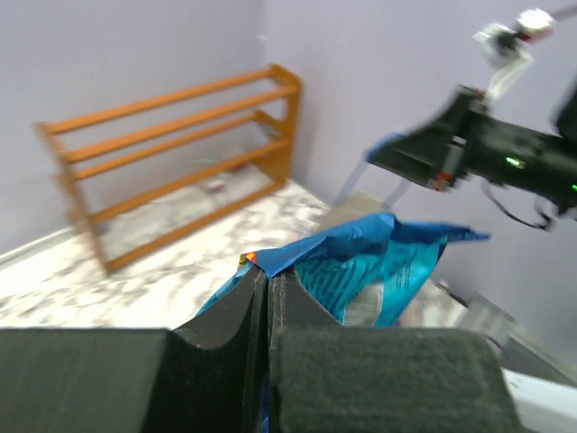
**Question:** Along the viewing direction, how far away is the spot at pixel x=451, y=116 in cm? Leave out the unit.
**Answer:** 33.8

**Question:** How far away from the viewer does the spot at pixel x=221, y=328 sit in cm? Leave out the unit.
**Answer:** 7.7

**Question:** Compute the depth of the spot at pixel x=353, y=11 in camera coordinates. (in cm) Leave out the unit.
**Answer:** 72.2

